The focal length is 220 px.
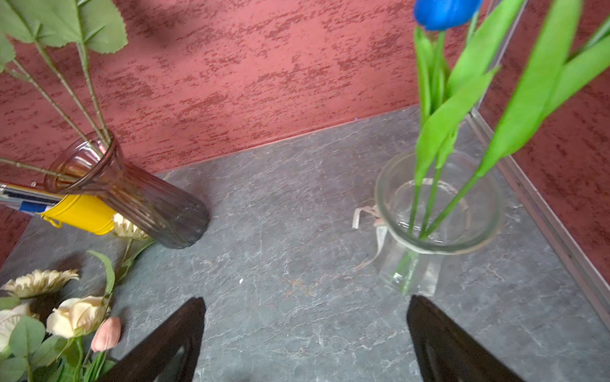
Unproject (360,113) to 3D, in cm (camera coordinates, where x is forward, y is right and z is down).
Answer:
(50.4, 12.8, -16.8)

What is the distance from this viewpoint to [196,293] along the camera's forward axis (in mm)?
385

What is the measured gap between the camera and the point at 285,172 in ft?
1.524

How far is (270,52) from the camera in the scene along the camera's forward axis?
0.379 m

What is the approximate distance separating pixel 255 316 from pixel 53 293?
449mm

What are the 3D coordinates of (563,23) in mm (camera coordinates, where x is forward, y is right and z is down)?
(115, 137, -83)

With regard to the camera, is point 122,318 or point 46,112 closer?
point 122,318

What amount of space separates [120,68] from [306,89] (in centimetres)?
33.3

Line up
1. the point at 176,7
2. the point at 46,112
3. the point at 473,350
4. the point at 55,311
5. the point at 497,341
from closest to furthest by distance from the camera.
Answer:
1. the point at 473,350
2. the point at 497,341
3. the point at 176,7
4. the point at 55,311
5. the point at 46,112

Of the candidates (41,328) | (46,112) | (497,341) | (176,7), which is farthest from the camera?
(46,112)

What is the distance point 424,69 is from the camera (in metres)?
0.161

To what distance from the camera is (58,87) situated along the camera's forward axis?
1.299 feet

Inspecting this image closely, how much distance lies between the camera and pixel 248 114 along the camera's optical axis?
1.572ft

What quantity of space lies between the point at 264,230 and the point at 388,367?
0.858ft

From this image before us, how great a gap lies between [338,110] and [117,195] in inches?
16.75

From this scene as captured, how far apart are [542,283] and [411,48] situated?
381 mm

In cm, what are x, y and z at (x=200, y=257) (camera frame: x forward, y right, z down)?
(41.8, -19.9, 11.7)

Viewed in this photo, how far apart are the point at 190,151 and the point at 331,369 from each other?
20.38 inches

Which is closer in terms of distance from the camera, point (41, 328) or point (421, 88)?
point (421, 88)

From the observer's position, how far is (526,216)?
31.7 cm

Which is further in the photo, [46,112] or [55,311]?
[46,112]

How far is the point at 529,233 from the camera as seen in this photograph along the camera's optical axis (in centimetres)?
30.7

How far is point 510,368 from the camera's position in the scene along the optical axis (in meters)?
0.252
